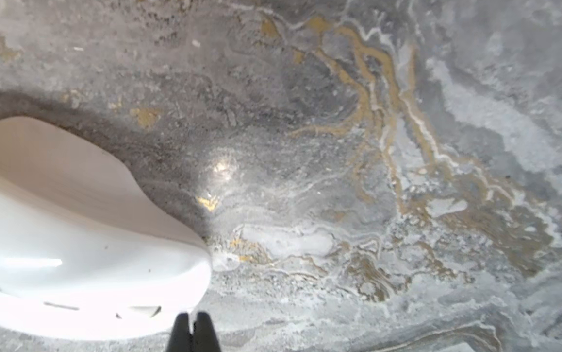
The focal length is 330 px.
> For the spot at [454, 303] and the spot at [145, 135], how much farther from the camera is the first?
Just about 0.082 meters.
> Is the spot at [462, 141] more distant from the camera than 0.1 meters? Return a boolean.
True
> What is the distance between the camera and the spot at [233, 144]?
Estimated at 0.116 meters.
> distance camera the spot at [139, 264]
Its depth is about 0.105 meters.
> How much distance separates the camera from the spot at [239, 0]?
0.096 meters.
